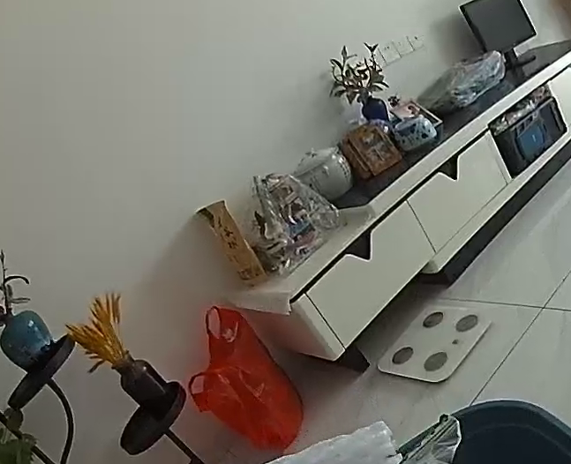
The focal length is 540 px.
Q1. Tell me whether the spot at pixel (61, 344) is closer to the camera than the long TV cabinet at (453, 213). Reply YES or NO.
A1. YES

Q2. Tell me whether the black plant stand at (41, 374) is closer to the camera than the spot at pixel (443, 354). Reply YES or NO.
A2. YES

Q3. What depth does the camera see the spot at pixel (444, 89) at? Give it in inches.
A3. 80.5 in

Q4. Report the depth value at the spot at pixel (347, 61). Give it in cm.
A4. 190.7 cm

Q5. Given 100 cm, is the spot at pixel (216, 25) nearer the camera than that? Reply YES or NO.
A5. NO

